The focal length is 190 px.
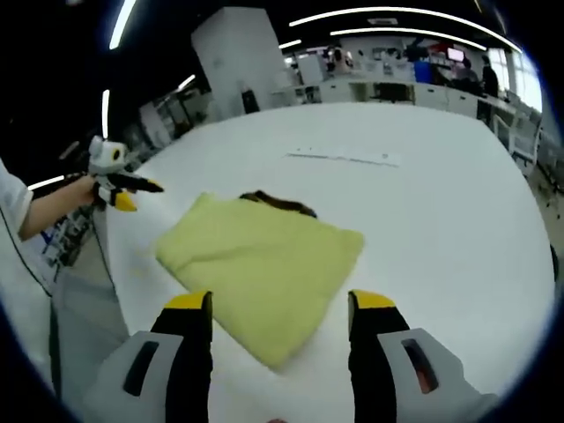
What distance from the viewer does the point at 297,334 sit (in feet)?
0.523

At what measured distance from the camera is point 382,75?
1464 mm

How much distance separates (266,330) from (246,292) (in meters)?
0.058

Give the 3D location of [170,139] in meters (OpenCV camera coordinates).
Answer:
(-3.177, -2.107, 4.503)

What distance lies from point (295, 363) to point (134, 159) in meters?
5.690

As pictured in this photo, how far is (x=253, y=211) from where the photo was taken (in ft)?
1.087

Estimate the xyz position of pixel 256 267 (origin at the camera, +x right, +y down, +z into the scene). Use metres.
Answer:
(-0.031, 0.073, 0.239)

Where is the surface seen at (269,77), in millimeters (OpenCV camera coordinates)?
(-165, -2125, 2419)

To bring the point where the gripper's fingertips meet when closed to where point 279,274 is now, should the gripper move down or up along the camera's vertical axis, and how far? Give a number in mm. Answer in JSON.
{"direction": "down", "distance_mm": 22}

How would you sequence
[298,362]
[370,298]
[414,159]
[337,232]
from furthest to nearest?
[414,159] → [337,232] → [298,362] → [370,298]

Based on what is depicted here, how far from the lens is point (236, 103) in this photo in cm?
270.4

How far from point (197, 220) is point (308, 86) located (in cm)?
268.5

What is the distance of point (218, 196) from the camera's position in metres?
0.446

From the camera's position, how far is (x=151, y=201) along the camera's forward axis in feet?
1.977

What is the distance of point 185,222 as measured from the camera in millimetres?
360

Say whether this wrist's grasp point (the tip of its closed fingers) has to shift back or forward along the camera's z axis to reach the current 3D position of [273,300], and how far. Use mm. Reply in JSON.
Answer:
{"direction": "forward", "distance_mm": 69}

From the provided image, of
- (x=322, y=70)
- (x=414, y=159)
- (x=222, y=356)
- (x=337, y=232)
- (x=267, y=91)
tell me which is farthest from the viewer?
(x=267, y=91)

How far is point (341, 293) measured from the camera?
19.7 centimetres

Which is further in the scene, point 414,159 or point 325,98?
point 325,98

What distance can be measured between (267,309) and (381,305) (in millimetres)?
143

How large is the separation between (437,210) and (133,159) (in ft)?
18.938

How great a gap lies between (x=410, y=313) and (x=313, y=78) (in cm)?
256.0

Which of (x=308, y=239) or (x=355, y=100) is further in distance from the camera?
(x=355, y=100)

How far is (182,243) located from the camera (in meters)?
0.310

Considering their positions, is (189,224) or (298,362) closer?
(298,362)

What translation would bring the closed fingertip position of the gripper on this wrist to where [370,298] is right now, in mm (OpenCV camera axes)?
(37, -9, -44)

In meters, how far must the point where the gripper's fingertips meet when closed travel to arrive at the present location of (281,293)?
0.083
